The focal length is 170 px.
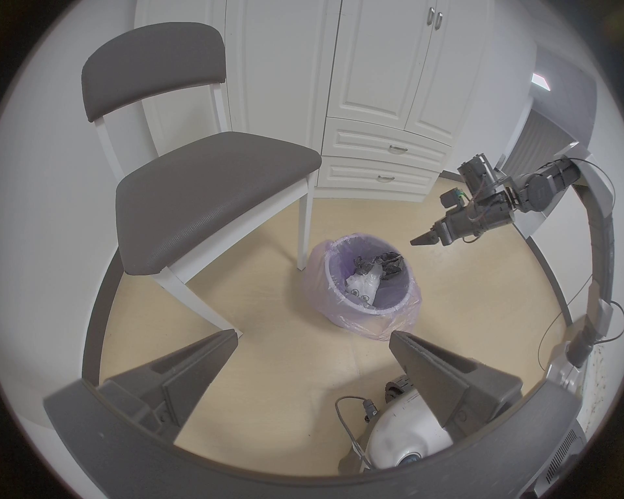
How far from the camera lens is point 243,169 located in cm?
25.5

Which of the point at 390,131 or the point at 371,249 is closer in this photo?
the point at 371,249

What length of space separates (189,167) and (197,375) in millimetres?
350

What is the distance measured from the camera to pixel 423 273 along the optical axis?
69.4cm

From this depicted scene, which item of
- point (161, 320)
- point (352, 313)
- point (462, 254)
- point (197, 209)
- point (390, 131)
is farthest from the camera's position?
point (462, 254)

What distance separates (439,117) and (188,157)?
1.084 metres

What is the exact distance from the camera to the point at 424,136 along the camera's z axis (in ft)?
2.243

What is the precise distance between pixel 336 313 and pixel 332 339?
0.196 metres

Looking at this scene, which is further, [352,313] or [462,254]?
[462,254]

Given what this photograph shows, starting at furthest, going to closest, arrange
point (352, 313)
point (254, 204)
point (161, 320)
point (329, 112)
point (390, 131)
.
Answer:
point (390, 131)
point (329, 112)
point (161, 320)
point (352, 313)
point (254, 204)

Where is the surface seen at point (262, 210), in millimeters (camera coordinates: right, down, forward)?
(-88, -70, 289)

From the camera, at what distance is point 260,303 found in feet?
1.818

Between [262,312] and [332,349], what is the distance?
25.7cm

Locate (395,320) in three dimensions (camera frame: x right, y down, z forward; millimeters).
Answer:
(200, 168, 360)

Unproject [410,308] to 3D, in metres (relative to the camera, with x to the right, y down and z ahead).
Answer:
(0.235, 0.140, 0.357)

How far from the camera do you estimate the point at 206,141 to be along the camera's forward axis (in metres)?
0.348

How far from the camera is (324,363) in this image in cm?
45.4

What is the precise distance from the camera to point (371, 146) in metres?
0.726

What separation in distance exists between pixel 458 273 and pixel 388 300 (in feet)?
2.166

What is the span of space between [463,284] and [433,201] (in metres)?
0.752

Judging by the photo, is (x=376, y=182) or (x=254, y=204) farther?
(x=376, y=182)

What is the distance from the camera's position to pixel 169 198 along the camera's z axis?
0.655 feet

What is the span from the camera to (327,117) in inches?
23.85
